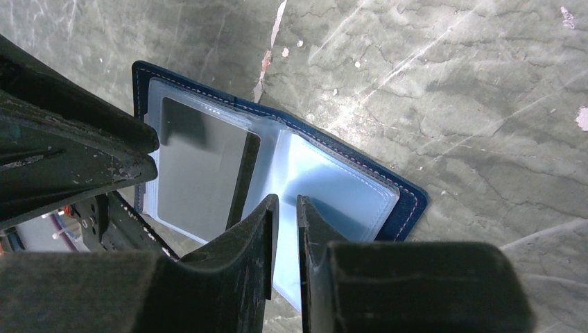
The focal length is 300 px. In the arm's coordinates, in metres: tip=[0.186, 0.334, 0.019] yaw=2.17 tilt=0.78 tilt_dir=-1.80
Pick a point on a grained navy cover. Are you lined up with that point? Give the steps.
Grained navy cover: pixel (409, 208)
Where the gripper would land if lowered straight down: (300, 195)
Offset right in the picture ≈ 0.056 m
Offset up in the picture ≈ 0.009 m (as if seen from straight overhead; perspective puts the point's pixel below the landing spot)
Picture right, in the arm's axes = (cos(yaw), sin(yaw)) = (cos(2.17), sin(2.17)) = (-0.564, 0.826)
Picture up, in the arm's axes = (-sin(yaw), cos(yaw)) = (-0.826, -0.564)
Move = offset right × picture right + offset up × picture up = 0.056 × (-0.564, 0.826) + 0.009 × (-0.826, -0.564) = (-0.039, 0.041) m
Goal = tip + move = (0.186, 0.334) + (-0.039, 0.041) = (0.147, 0.375) m
Distance to move = √((-0.039)² + 0.041²) = 0.057 m
Lined up (within 0.02 m)? 0.057 ≥ 0.02, so no
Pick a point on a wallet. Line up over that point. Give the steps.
Wallet: pixel (239, 152)
Where the gripper would land if lowered straight down: (300, 195)
Offset right in the picture ≈ -0.029 m
Offset up in the picture ≈ 0.022 m
Picture right, in the arm's axes = (cos(yaw), sin(yaw)) = (cos(2.17), sin(2.17)) = (-0.564, 0.826)
Picture up, in the arm's axes = (-sin(yaw), cos(yaw)) = (-0.826, -0.564)
Move = offset right × picture right + offset up × picture up = -0.029 × (-0.564, 0.826) + 0.022 × (-0.826, -0.564) = (-0.002, -0.036) m
Goal = tip + move = (0.186, 0.334) + (-0.002, -0.036) = (0.184, 0.298) m
Distance to move = √((-0.002)² + (-0.036)²) = 0.036 m
Lined up to begin with (within 0.02 m)? 0.036 ≥ 0.02, so no
